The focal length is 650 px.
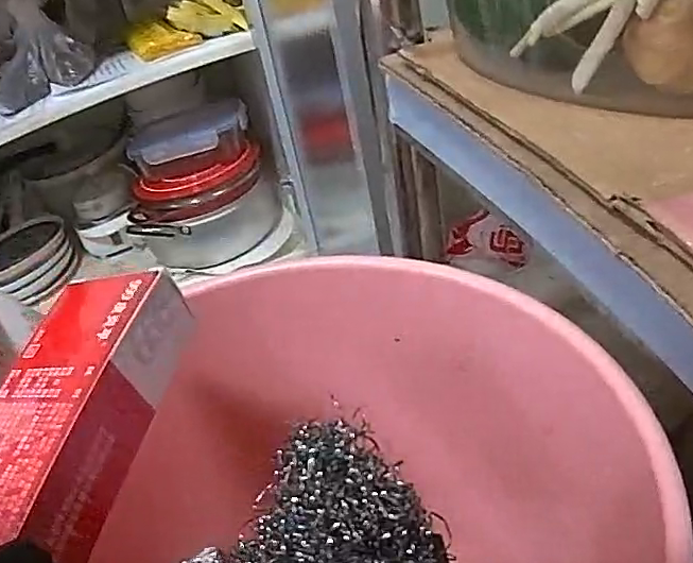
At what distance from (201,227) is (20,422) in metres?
0.85

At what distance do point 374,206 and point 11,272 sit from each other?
76.7cm

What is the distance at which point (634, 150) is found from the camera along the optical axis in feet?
0.74

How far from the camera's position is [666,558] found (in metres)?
0.12

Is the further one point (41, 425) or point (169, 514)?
point (169, 514)

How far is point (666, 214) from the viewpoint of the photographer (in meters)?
0.19

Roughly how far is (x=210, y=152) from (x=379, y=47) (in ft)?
2.05

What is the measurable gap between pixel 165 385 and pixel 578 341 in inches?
4.75

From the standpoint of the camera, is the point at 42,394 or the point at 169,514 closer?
the point at 42,394

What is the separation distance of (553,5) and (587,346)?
0.15m

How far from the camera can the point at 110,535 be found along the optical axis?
0.783 ft

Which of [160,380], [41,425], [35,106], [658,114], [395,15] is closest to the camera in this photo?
[41,425]

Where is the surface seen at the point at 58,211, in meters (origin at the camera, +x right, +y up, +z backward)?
(-0.540, 0.146, -1.151)

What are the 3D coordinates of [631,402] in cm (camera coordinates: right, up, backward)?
(7.7, -3.1, -16.3)

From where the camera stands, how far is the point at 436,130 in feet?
1.08

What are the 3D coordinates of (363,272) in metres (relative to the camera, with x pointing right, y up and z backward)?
(0.006, 0.003, -0.237)

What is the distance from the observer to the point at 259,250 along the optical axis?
1018 mm

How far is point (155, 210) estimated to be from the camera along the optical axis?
0.97m

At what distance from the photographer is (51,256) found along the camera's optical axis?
1048 millimetres

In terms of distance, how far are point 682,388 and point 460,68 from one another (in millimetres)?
191

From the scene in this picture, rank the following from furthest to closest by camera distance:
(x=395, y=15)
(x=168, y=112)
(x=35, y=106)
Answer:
(x=168, y=112) → (x=35, y=106) → (x=395, y=15)

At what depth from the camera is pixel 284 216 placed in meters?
1.05

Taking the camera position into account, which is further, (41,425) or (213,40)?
(213,40)
